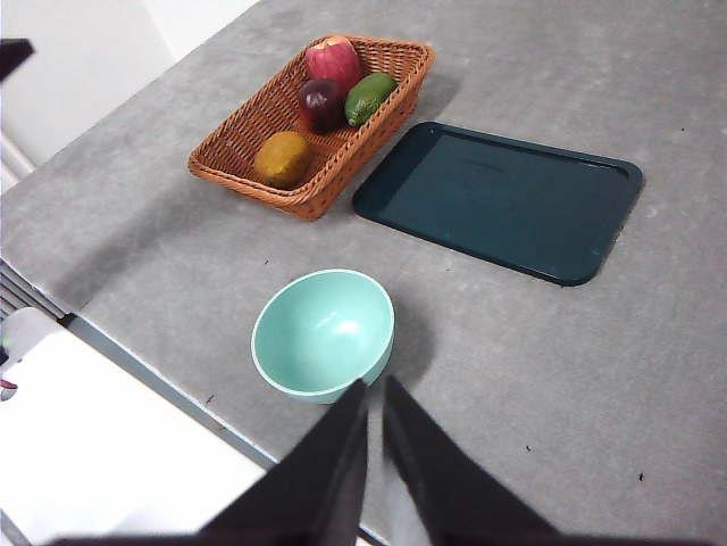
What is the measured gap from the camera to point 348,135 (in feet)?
2.098

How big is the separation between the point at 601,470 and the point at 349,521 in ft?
1.049

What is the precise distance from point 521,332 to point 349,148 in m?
0.261

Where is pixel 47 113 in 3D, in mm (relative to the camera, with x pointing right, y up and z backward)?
(-868, 422, -1370)

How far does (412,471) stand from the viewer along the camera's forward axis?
0.266ft

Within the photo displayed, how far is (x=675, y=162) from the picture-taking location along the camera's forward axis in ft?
1.674

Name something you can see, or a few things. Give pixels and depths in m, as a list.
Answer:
- orange-brown fruit (283, 158): 0.567 m
- bowl (324, 332): 0.454 m
- tray (501, 199): 0.527 m

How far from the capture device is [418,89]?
63.2 cm

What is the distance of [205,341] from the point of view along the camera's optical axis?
1.652ft

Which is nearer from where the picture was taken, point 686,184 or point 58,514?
point 58,514

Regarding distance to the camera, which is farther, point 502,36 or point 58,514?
point 502,36

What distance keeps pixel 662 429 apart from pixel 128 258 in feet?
1.845

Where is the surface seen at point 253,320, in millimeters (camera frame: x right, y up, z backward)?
(-118, -48, -507)

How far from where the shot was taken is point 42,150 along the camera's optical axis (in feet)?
4.591

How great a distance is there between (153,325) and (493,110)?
0.459 metres

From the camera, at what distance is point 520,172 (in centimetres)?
54.5

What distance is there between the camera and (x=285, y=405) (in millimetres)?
441

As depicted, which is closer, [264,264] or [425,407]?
[425,407]
